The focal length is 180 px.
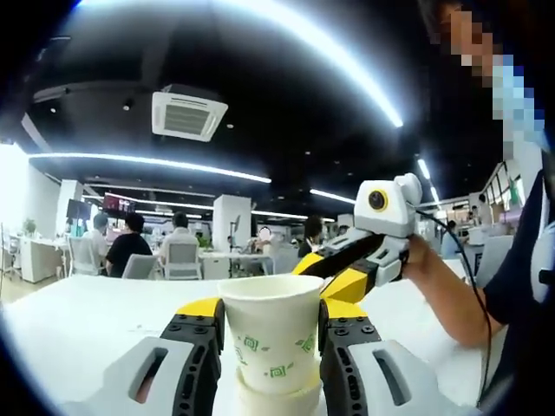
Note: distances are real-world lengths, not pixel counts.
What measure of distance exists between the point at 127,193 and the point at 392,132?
7533 millimetres

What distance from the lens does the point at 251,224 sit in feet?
19.745

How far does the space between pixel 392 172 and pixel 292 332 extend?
480.5cm

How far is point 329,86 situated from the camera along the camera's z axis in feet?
5.597

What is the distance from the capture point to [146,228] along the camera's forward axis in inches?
204.77

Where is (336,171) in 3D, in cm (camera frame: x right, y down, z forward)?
(145.6, -107.2, 404.7)

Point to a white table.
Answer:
(78, 321)

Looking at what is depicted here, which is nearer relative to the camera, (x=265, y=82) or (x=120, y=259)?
(x=120, y=259)

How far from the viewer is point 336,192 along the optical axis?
535.9cm

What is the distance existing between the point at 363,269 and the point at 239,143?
3259 mm

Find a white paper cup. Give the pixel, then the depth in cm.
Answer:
(273, 334), 8.4 cm

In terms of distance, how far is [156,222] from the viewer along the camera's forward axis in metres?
5.396

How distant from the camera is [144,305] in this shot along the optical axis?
45.0 cm

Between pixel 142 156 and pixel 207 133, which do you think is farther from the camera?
pixel 142 156

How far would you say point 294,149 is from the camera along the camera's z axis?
324.9cm

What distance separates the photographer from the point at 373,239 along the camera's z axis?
20.9 cm

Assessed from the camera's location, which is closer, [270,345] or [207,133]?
[270,345]

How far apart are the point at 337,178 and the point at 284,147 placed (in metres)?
1.933

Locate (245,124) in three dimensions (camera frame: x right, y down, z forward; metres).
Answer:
(-0.435, -1.395, 2.502)
